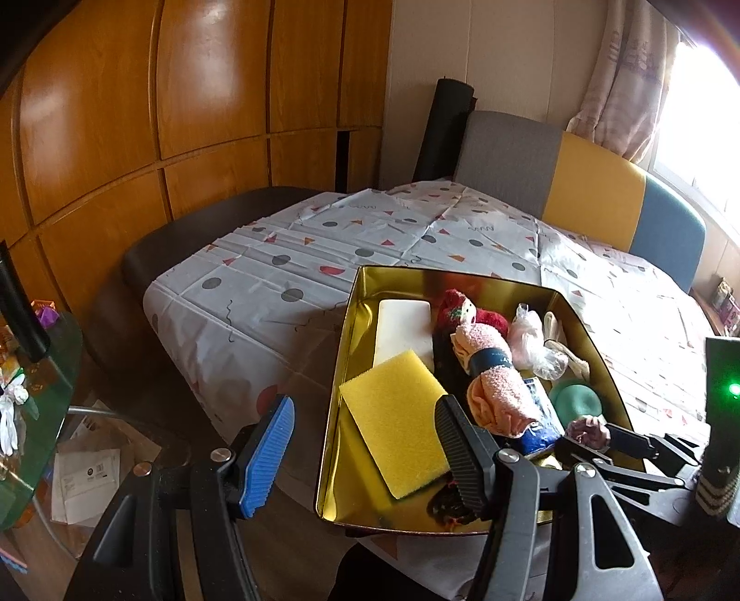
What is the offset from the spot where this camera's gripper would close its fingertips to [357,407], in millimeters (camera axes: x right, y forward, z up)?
(-5, 79, -30)

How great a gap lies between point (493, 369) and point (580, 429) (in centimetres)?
11.1

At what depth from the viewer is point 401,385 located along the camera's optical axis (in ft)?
0.701

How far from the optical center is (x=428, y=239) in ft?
1.688

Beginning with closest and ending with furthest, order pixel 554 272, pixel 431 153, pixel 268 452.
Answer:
pixel 268 452 → pixel 554 272 → pixel 431 153

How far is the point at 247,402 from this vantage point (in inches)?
9.74

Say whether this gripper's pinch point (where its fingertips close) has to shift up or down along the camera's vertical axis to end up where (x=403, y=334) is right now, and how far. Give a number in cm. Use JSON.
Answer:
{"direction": "up", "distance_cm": 2.3}

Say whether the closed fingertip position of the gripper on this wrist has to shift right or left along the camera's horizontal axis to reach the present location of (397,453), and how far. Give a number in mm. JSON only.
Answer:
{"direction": "right", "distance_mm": 23}

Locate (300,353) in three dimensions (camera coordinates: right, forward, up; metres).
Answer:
(-0.066, 0.291, -0.031)

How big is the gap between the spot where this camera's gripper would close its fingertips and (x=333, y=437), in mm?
89

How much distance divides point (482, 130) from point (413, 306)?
99.9 centimetres

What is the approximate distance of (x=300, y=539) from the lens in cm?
52.7

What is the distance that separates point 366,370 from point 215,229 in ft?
1.624

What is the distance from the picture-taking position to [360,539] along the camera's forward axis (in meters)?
0.177

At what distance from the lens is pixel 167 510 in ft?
0.182

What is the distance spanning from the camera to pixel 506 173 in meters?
0.864

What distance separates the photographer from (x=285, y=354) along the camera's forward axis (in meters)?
0.289

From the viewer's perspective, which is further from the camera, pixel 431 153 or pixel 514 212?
pixel 431 153

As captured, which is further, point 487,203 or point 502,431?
point 487,203

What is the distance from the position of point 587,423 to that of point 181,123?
975mm

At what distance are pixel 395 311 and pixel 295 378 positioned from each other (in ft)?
0.423

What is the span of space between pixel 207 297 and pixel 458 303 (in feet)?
1.072

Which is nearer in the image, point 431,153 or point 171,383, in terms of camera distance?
point 171,383

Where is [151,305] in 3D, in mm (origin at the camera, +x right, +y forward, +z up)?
(-340, 361, 29)

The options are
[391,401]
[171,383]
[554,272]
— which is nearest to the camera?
[391,401]

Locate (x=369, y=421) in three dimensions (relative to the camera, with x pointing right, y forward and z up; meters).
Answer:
(0.004, 0.199, -0.071)

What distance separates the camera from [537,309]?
0.339m
